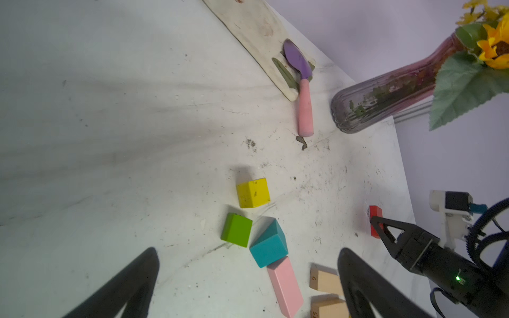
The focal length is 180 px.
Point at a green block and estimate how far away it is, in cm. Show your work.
Pixel: (236, 231)
Edge pixels: (224, 225), (249, 233)
Size in pixels = √((249 − 224)² + (233 − 225)²) = 26 px
True size ≈ 3.2 cm
Depth = focal length × true size ÷ size in pixels = 180 × 3.2 ÷ 26 = 22.2 cm
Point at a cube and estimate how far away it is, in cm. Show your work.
Pixel: (253, 195)
Edge pixels: (238, 197), (268, 190)
Size in pixels = √((268 − 238)² + (197 − 190)²) = 31 px
True size ≈ 3.9 cm
Depth = focal length × true size ÷ size in pixels = 180 × 3.9 ÷ 31 = 22.6 cm
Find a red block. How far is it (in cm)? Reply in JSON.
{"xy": [375, 211], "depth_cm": 38.6}
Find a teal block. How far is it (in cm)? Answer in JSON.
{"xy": [269, 248], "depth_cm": 22.6}
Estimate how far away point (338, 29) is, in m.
0.443
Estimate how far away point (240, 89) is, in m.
0.280
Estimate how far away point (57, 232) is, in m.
0.138
